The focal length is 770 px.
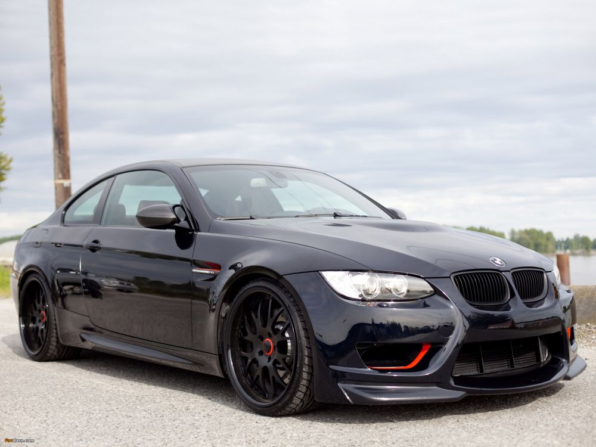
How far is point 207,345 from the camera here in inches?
187

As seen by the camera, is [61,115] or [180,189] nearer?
[180,189]

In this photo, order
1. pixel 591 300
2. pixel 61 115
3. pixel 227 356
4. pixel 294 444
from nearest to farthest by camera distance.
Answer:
pixel 294 444 → pixel 227 356 → pixel 591 300 → pixel 61 115

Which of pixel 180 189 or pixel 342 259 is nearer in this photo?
pixel 342 259

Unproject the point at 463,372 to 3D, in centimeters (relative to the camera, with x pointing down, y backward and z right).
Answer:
(79, -408, 87)

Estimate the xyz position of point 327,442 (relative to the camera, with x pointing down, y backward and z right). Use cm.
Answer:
(108, -379, 14)

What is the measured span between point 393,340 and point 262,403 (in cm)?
91

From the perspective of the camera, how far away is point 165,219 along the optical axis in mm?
4969

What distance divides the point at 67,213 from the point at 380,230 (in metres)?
3.40

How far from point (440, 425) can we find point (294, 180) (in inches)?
95.5

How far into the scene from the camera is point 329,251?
4180 mm

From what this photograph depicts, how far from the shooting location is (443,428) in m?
3.99

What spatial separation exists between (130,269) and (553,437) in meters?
3.00

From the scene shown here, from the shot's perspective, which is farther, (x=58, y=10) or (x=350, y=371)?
(x=58, y=10)

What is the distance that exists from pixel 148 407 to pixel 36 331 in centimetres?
247

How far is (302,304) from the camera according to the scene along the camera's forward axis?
4109mm

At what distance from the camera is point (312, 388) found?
4.12 metres

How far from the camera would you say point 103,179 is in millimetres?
6523

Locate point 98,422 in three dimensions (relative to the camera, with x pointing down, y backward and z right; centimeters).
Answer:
(112, -434, -112)

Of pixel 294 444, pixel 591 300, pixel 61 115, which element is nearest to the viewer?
pixel 294 444

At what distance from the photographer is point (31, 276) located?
6.80m

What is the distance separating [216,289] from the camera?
4629mm

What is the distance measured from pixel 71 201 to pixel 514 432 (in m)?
4.52
